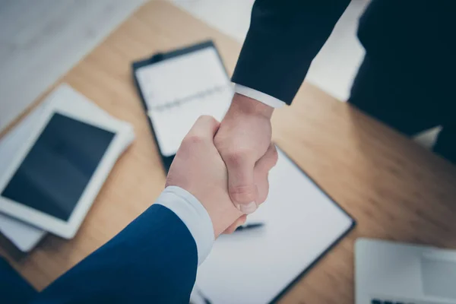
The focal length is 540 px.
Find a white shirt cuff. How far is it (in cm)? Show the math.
Pixel: (190, 217)
Opposite edges: (169, 186), (210, 248)
Size in pixels = sqrt((210 - 169)^2 + (248 - 186)^2) = 74 px
True size ≈ 8.5 cm
Depth = focal length * true size / size in pixels = 540 * 8.5 / 74 = 62.0 cm
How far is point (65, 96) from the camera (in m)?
0.768
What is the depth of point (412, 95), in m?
0.765
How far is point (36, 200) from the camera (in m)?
0.690
